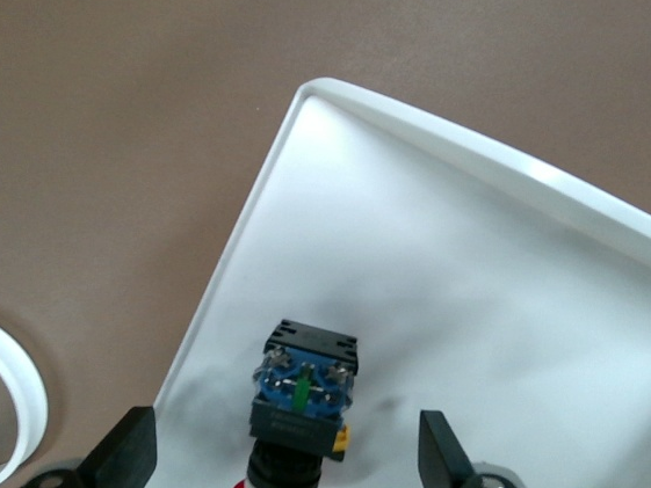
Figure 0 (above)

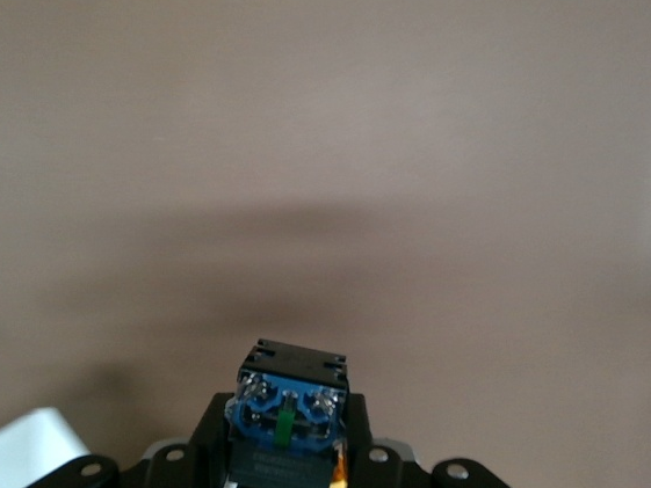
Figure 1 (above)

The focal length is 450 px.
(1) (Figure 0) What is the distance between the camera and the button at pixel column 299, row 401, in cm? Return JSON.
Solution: {"answer_cm": 16.3}
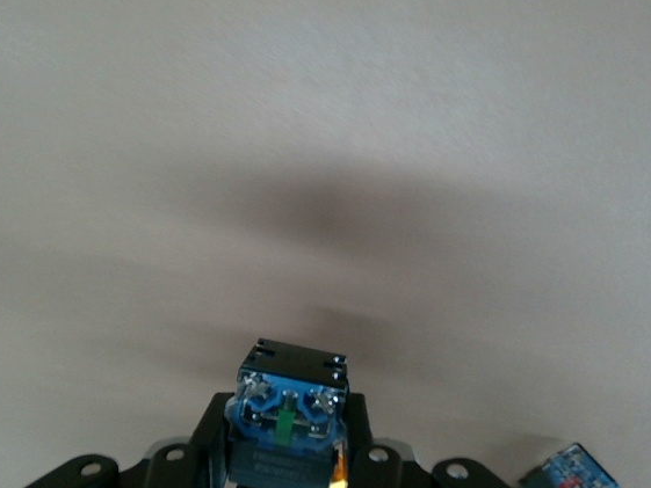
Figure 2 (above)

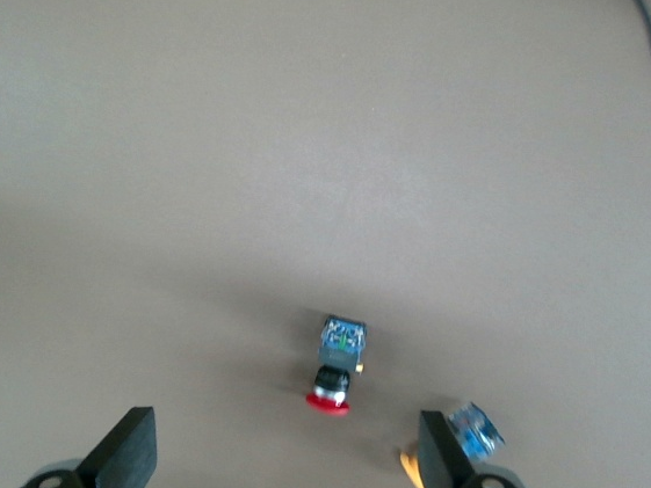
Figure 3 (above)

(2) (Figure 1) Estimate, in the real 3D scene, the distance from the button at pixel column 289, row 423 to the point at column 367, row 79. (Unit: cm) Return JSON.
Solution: {"answer_cm": 32.2}
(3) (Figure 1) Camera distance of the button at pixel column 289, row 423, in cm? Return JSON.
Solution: {"answer_cm": 13.9}
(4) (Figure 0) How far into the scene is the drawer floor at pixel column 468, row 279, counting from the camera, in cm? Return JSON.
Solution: {"answer_cm": 21.5}
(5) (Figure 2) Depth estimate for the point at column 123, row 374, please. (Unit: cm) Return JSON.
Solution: {"answer_cm": 25.3}
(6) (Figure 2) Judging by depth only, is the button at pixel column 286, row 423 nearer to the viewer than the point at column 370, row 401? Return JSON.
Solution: {"answer": true}
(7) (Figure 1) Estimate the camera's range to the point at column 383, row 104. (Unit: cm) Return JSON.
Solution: {"answer_cm": 39.3}
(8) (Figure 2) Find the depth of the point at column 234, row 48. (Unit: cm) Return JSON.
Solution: {"answer_cm": 21.2}
